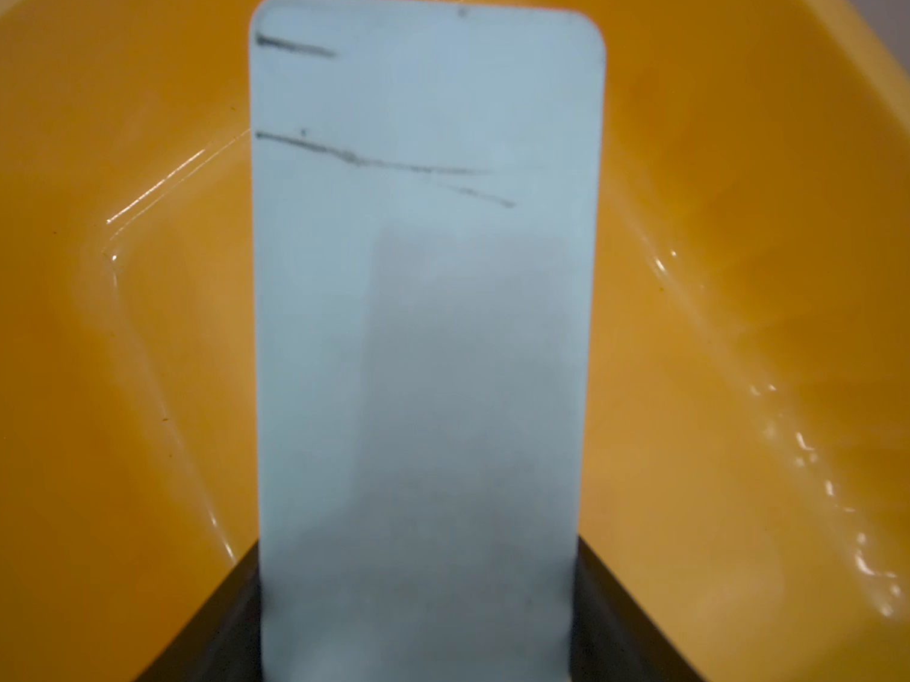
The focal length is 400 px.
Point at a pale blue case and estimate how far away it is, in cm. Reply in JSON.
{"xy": [423, 300], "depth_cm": 7.5}
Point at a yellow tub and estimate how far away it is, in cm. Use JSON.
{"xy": [15, 362], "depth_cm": 13.1}
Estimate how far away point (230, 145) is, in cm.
16.1
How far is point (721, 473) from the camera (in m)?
0.146
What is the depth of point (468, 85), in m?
0.072
